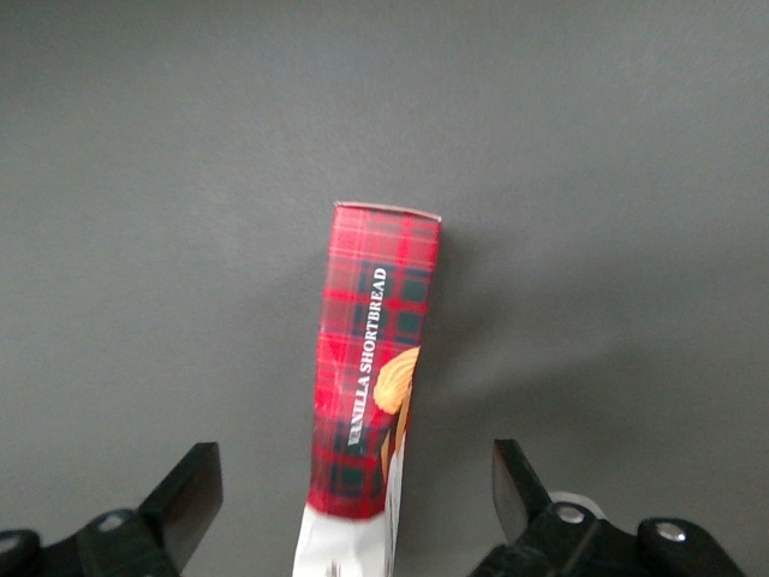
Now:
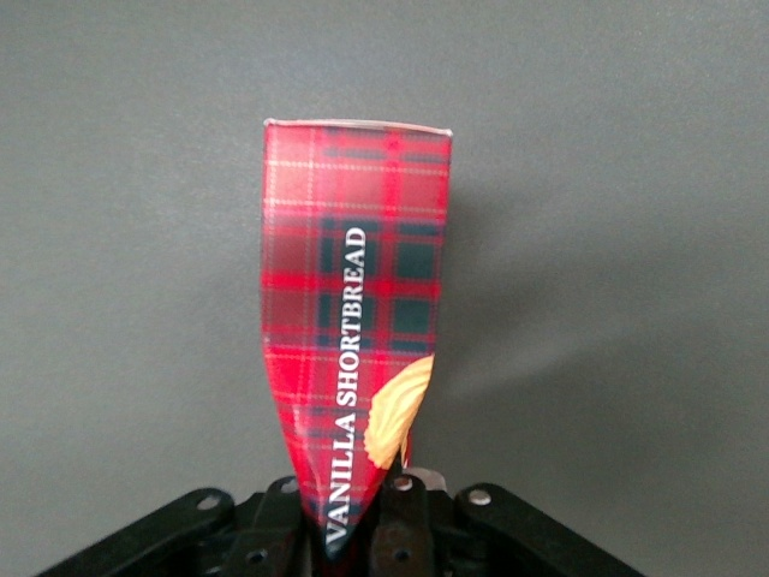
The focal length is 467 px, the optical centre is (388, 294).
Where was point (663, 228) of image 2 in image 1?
[602, 272]
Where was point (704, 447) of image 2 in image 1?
[632, 440]
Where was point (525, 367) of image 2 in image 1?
[496, 373]
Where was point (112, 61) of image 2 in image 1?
[196, 136]
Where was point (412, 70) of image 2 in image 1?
[417, 150]
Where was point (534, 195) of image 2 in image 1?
[505, 244]
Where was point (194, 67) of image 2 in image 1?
[256, 142]
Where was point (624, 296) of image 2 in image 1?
[572, 322]
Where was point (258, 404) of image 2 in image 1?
[292, 395]
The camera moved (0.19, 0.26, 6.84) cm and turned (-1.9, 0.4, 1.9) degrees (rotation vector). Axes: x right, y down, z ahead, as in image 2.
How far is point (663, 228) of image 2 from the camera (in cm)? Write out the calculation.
Same point in image 1: (602, 272)
Lens distortion: small
Without the rotation = (602, 272) rotated by (1.9, -0.4, -1.9) degrees = (597, 250)
Parallax in x = 597 − 663 = -66 px
Pixels from centre = 597 − 388 = 209 px
Depth = (focal length × move right − pixels from centre × move ahead) / parallax = (467 × 0.19 − 209 × 6.84) / (-66) = (88.73 − 1429.56) / (-66) = -1340.83 / (-66) = 20.3 cm
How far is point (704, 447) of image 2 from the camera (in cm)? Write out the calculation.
Same point in image 1: (632, 440)
Lens distortion: small
Without the rotation = (632, 440) rotated by (1.9, -0.4, -1.9) degrees = (630, 415)
Parallax in x = 630 − 704 = -74 px
Pixels from centre = 630 − 388 = 242 px
Depth = (focal length × move right − pixels from centre × move ahead) / parallax = (467 × 0.19 − 242 × 6.84) / (-74) = (88.73 − 1655.28) / (-74) = -1566.55 / (-74) = 21.2 cm
